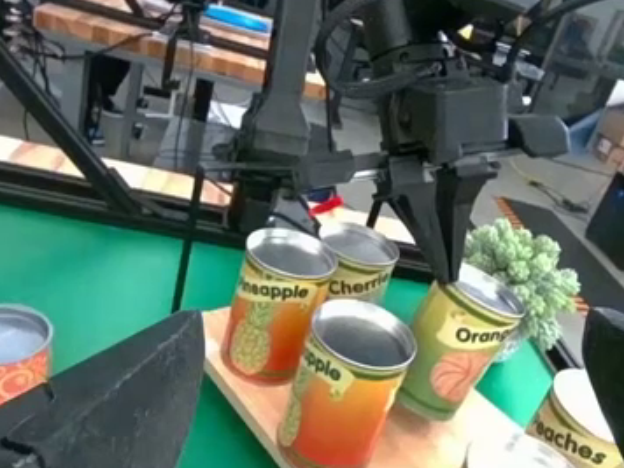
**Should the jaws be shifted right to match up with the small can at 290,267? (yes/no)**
no

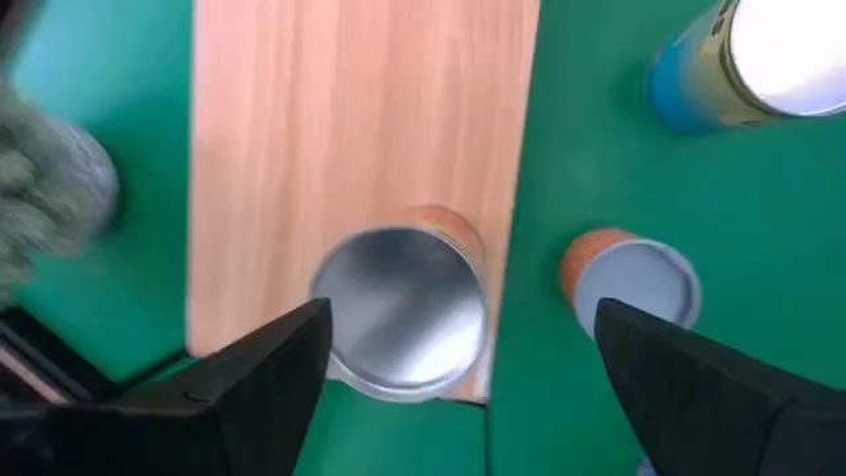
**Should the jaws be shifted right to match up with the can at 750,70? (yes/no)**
yes

